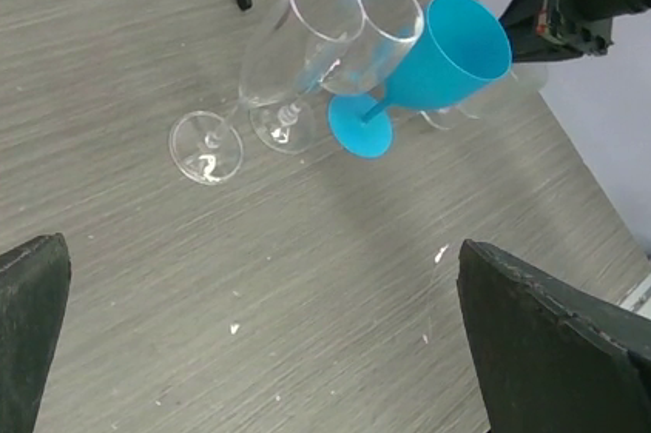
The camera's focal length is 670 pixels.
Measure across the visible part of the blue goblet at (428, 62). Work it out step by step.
Real size ≈ 18.3 cm
Edges: (330, 126), (496, 19)
Size in the image = √((496 - 330)² + (126 - 19)²) = 197 px
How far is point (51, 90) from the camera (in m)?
0.54
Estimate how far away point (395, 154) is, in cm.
67.2
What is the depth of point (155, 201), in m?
0.54
